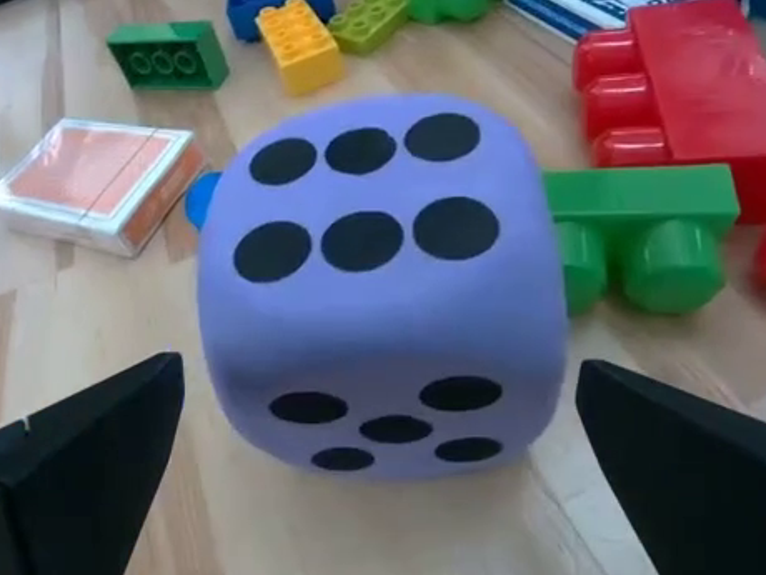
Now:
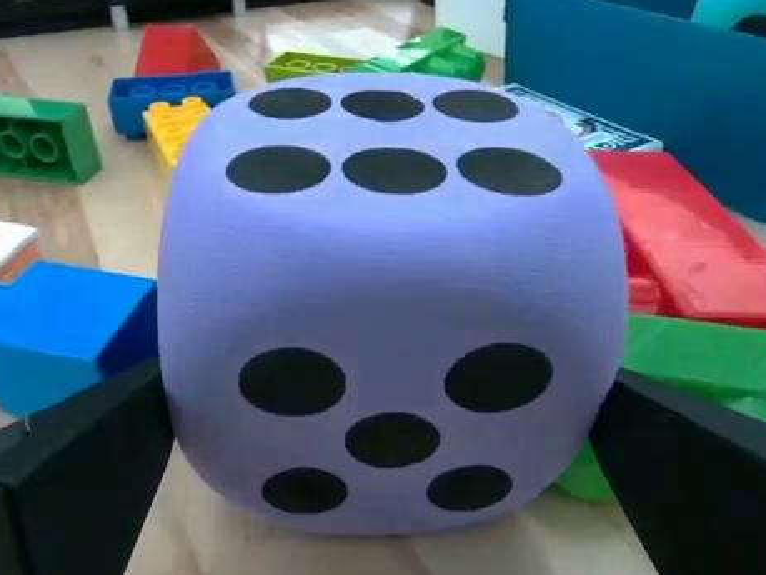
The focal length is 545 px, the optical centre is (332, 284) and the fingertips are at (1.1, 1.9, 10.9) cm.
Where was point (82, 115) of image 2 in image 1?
[210, 32]
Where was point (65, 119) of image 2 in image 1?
[198, 37]
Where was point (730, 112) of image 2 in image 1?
out of view
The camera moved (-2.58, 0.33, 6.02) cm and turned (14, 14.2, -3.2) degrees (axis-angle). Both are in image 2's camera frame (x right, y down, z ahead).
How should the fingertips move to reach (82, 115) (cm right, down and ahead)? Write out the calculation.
Same point in image 1: (210, 32)
Lens distortion: small
Corrected for the turn = (210, 32) rotated by (-14, -14.2, 3.2) degrees = (84, 156)
Disparity in y = 156 - 115 = 41 px
Pixels from centre = 156 - 284 = -128 px
Depth = (focal length * move down - pixels from centre * move ahead) / disparity = (545 * 0.33 - (-128) * 6.02) / 41 = (179.85 - (-770.56)) / 41 = 950.41 / 41 = 23.2 cm
Right of the camera = (x - centre x) * depth / focal length = (82 - 332) * 23.2 / 545 = -10.6 cm
Down from the camera = (y - centre y) * depth / focal length = (115 - 284) * 23.2 / 545 = -7.2 cm
From the fingertips = (right, down, depth) - fingertips = (-10.6, -7.2, 23.2) - (1.1, 1.9, 10.9) = (-11.7, -9.1, 12.3) cm
Would the fingertips close on that exact spot? no
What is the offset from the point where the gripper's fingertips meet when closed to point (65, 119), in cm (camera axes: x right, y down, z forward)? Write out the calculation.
Same point in image 1: (198, 37)
Lens distortion: small
Corrected for the turn = (198, 37) rotated by (-14, -14.2, 3.2) degrees = (71, 159)
Disparity in y = 159 - 119 = 40 px
Pixels from centre = 159 - 284 = -125 px
Depth = (focal length * move down - pixels from centre * move ahead) / disparity = (545 * 0.33 - (-125) * 6.02) / 40 = (179.85 - (-752.5)) / 40 = 932.35 / 40 = 23.3 cm
Right of the camera = (x - centre x) * depth / focal length = (65 - 332) * 23.3 / 545 = -11.4 cm
Down from the camera = (y - centre y) * depth / focal length = (119 - 284) * 23.3 / 545 = -7.1 cm
From the fingertips = (right, down, depth) - fingertips = (-11.4, -7.1, 23.3) - (1.1, 1.9, 10.9) = (-12.5, -9.0, 12.4) cm
Would the fingertips close on that exact spot? no
